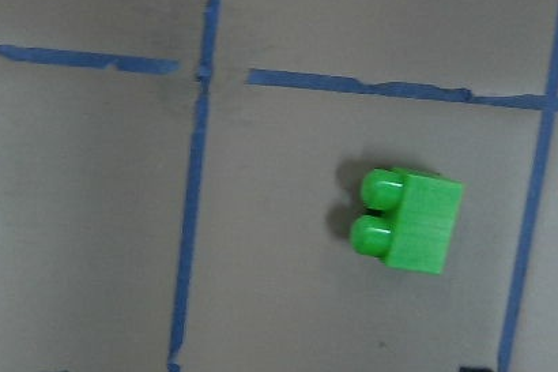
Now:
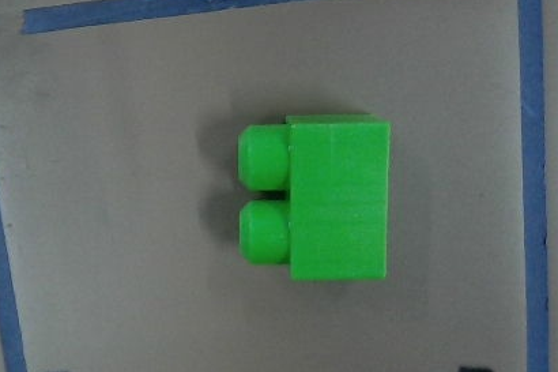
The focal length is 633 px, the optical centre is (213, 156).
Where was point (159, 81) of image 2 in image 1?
[322, 129]
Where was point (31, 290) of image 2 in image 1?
[206, 246]
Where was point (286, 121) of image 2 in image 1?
[395, 170]
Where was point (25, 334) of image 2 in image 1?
[193, 274]
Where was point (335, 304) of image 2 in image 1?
[394, 288]
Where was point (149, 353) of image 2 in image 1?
[270, 300]
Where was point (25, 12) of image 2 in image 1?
[250, 70]
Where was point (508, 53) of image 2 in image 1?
[527, 155]
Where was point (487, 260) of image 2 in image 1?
[489, 277]
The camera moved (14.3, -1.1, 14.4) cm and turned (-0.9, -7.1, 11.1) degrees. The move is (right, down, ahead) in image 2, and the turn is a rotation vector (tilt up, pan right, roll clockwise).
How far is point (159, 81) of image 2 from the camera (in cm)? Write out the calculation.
Same point in image 1: (322, 129)
Lens distortion: small
Corrected for the turn = (322, 129) rotated by (0.9, 7.1, -11.1) degrees = (396, 89)
Shift in x = 396 - 159 = 237 px
Pixels from centre = 396 - 213 = 183 px
Depth = (focal length · move right - pixels from centre · move ahead) / shift = (633 · 14.3 - 183 · 14.4) / 237 = (9051.9 - 2635.2) / 237 = 6416.7 / 237 = 27.1 cm
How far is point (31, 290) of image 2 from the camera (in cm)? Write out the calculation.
Same point in image 1: (206, 246)
Lens distortion: small
Corrected for the turn = (206, 246) rotated by (0.9, 7.1, -11.1) degrees = (301, 229)
Shift in x = 301 - 31 = 270 px
Pixels from centre = 301 - 213 = 88 px
Depth = (focal length · move right - pixels from centre · move ahead) / shift = (633 · 14.3 - 88 · 14.4) / 270 = (9051.9 - 1267.2) / 270 = 7784.7 / 270 = 28.8 cm
